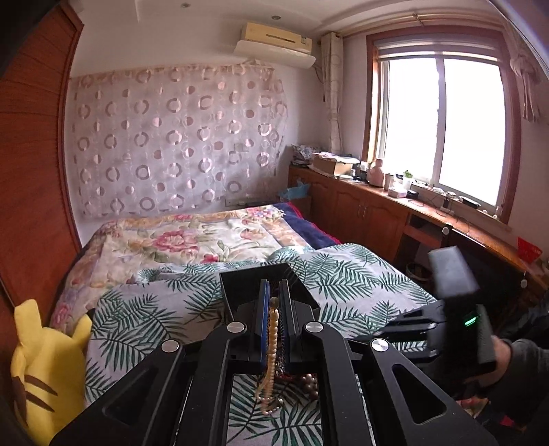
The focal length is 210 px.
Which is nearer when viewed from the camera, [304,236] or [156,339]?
[156,339]

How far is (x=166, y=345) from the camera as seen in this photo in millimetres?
62

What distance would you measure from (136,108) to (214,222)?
4.536 feet

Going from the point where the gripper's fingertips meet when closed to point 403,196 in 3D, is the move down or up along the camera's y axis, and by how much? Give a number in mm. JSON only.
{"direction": "up", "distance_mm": 320}

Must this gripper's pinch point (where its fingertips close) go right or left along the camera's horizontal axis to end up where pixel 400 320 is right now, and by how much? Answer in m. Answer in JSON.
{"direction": "right", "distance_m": 0.142}

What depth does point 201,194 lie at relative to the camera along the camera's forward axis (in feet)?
6.73

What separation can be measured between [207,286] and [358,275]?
332 millimetres

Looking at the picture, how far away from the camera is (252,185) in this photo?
2.24m

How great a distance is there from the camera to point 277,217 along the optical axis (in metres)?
1.47

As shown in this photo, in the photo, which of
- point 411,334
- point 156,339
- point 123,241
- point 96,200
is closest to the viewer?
point 411,334

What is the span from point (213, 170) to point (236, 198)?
409 millimetres

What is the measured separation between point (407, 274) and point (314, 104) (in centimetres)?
207.9

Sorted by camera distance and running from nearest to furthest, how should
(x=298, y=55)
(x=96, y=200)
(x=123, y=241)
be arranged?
(x=123, y=241) → (x=96, y=200) → (x=298, y=55)

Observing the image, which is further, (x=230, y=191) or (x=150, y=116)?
(x=230, y=191)

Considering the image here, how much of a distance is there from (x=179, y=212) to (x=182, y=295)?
1.86 m

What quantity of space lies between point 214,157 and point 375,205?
155.1 centimetres

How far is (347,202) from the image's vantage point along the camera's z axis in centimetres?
169.0

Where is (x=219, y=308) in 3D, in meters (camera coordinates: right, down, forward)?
(-0.096, 0.131, 0.348)

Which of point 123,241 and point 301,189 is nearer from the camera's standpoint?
point 123,241

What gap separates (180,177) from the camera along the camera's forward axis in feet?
6.15

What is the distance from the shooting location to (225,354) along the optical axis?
0.06 meters

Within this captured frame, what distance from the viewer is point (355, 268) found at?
48.1 centimetres

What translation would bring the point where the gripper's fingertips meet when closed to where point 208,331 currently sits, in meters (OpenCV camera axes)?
(-0.104, 0.121, 0.168)

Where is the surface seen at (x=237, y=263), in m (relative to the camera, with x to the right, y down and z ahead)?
(-0.166, 0.135, 0.940)

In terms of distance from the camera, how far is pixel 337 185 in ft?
5.78

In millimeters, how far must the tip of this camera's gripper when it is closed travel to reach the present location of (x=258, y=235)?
1110

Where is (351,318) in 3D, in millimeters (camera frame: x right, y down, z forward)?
(139, 152, 340)
